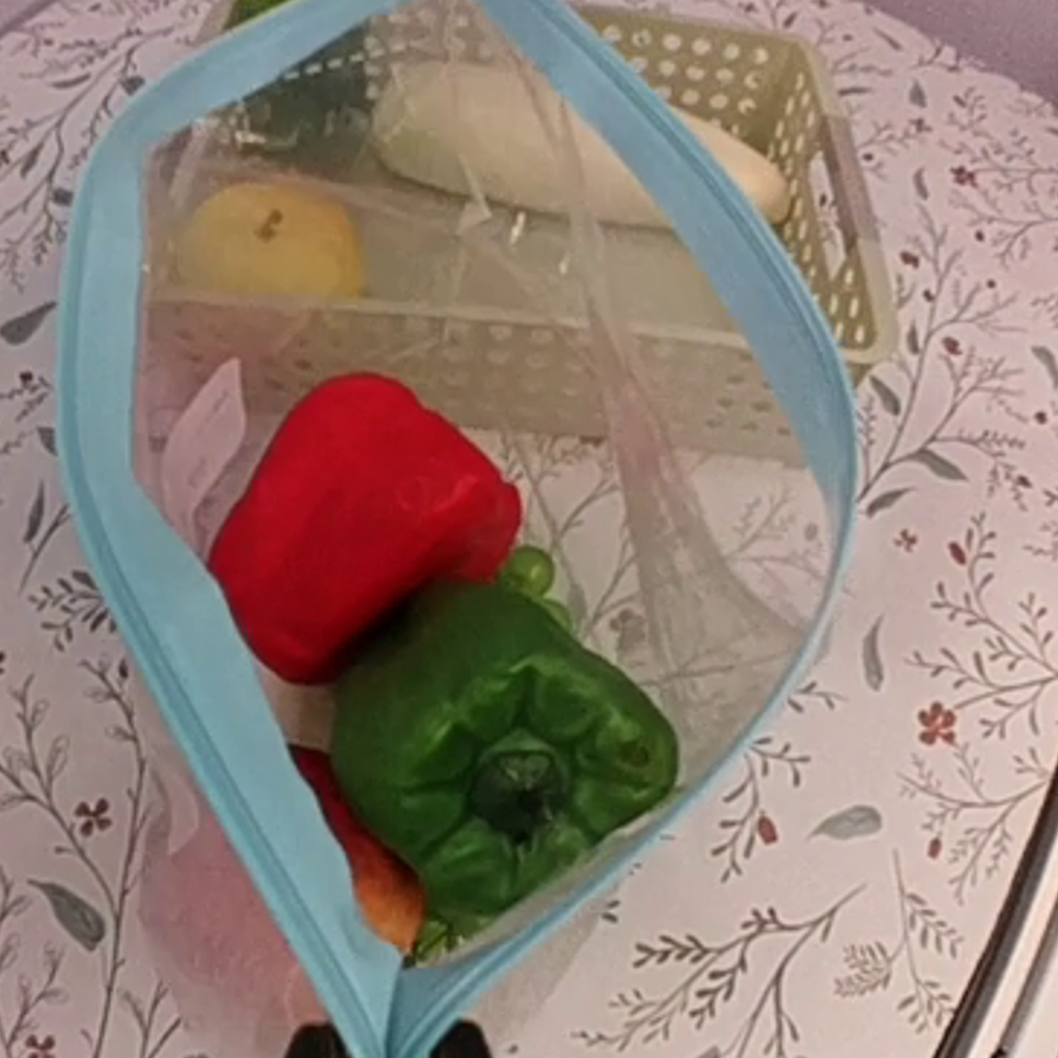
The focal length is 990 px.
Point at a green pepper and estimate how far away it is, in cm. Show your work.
Pixel: (492, 748)
Edges: (367, 824), (597, 657)
Size in pixels = sqrt((597 - 367)^2 + (824 - 657)^2) = 284 px
Actual size: about 6.3 cm
Depth = focal length * actual size / size in pixels = 990 * 6.3 / 284 = 22.0 cm
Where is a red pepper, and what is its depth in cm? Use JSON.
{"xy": [370, 501], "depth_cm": 26.4}
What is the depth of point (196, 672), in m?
0.11
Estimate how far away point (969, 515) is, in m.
0.38
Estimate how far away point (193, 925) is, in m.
0.32
